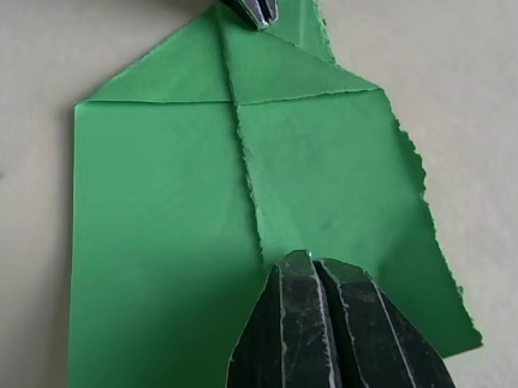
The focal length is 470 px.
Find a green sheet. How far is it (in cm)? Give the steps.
Pixel: (233, 150)
Edge pixels: (74, 200), (406, 138)
Size in pixels = sqrt((406 - 74)^2 + (200 - 138)^2) = 338 px
Real size: about 8.8 cm
Depth = focal length * real size / size in pixels = 470 * 8.8 / 338 = 12.2 cm
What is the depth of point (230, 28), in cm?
14.3
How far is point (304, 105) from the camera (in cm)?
13.2
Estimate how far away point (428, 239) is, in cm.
11.6
